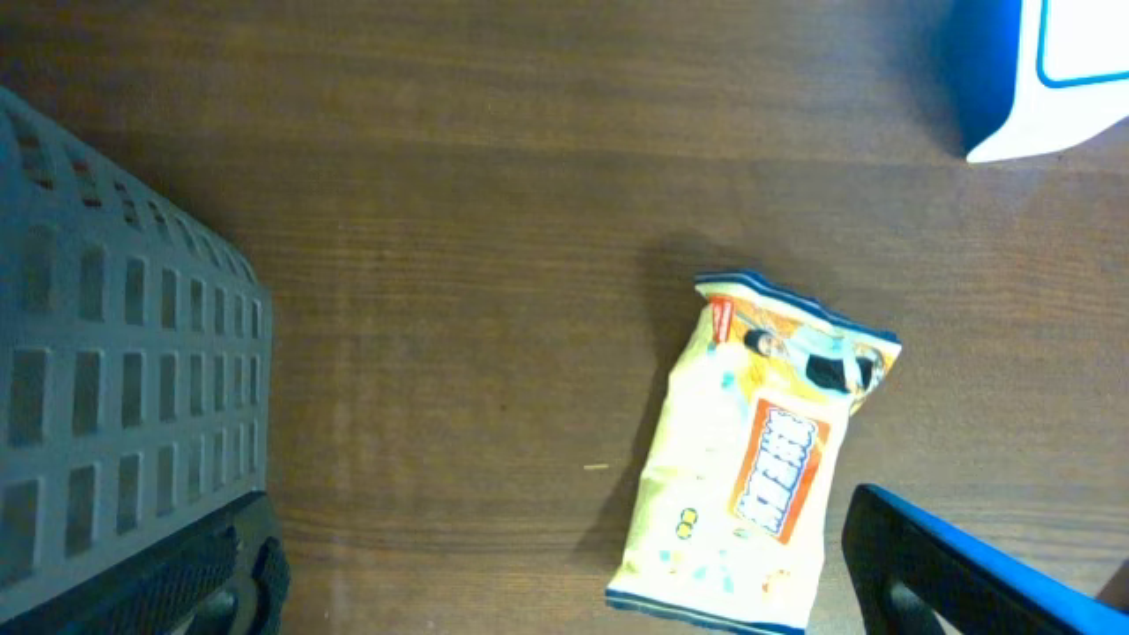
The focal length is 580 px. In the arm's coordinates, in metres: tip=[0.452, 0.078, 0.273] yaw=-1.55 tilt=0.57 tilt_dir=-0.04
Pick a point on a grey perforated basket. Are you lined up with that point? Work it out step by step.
Grey perforated basket: at (134, 300)
Spot straight below the gripper: (546, 419)
Gap right in the image ≈ -0.150 m
Gap up in the image ≈ 0.050 m
Image right, in the arm's axes = (cos(yaw), sin(yaw)) = (cos(-1.55), sin(-1.55)) = (0.021, -1.000)
Image up, in the arm's axes = (-sin(yaw), cos(yaw)) = (1.000, 0.021)
Move = gap right · image right + gap up · image up = -0.150 · (0.021, -1.000) + 0.050 · (1.000, 0.021) = (0.047, 0.151) m
Goal = tip + move = (0.452, 0.078) + (0.047, 0.151) = (0.499, 0.229) m
Distance to move = √(0.047² + 0.151²) = 0.158 m
Lined up (within 0.02 m)? 0.158 ≥ 0.02, so no
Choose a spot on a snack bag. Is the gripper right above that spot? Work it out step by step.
Snack bag: at (782, 367)
Spot straight below the gripper: (546, 419)
Gap right in the image ≈ 0.138 m
Gap up in the image ≈ 0.034 m
Image right, in the arm's axes = (cos(yaw), sin(yaw)) = (cos(-1.55), sin(-1.55)) = (0.021, -1.000)
Image up, in the arm's axes = (-sin(yaw), cos(yaw)) = (1.000, 0.021)
Move = gap right · image right + gap up · image up = 0.138 · (0.021, -1.000) + 0.034 · (1.000, 0.021) = (0.037, -0.137) m
Goal = tip + move = (0.452, 0.078) + (0.037, -0.137) = (0.489, -0.059) m
Distance to move = √(0.037² + (-0.137)²) = 0.142 m
Lined up (within 0.02 m)? 0.142 ≥ 0.02, so no
